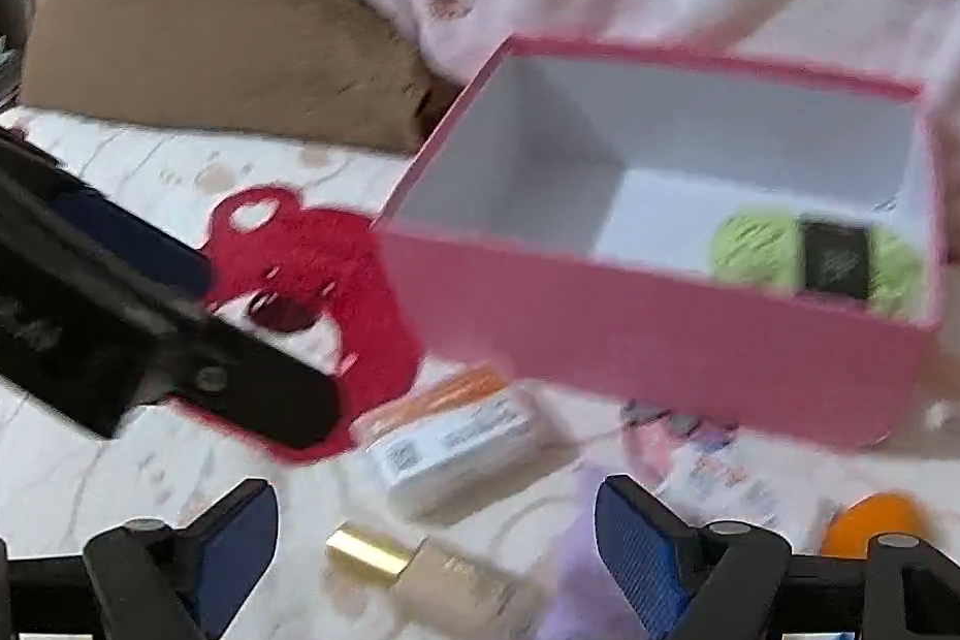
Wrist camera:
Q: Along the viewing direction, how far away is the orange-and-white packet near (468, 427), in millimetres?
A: 395 mm
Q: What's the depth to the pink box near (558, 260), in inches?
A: 13.9 in
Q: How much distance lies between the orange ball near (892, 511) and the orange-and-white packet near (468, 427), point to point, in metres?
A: 0.218 m
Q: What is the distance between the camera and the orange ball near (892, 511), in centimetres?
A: 30.4 cm
